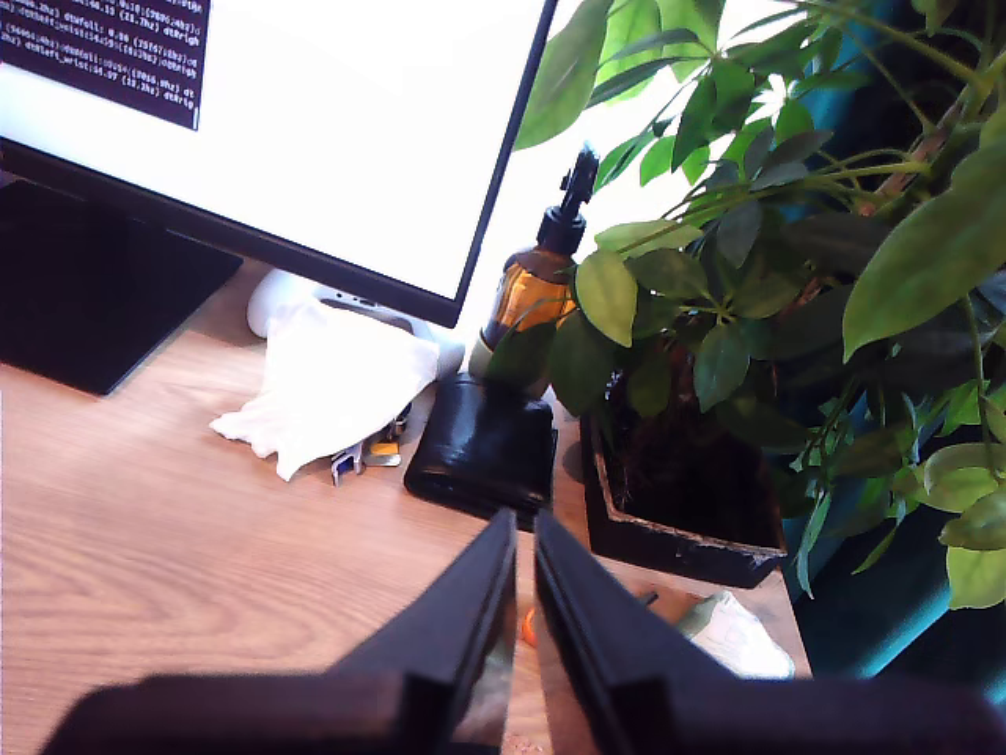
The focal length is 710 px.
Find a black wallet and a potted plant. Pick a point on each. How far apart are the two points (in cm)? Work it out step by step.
Black wallet: at (483, 456), depth ≈ 46.3 cm
Potted plant: at (805, 310), depth ≈ 33.7 cm
Difference across the image ≈ 17.7 cm
Depth difference = 46.3 - 33.7 = 12.6 cm
Total distance = √(difference across the image² + depth difference²) = √(17.7² + 12.6²) = 21.7 cm
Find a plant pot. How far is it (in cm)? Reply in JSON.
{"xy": [739, 562], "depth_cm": 45.2}
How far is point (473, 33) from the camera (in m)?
0.326
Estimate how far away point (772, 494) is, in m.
0.486
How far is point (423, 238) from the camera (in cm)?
38.1
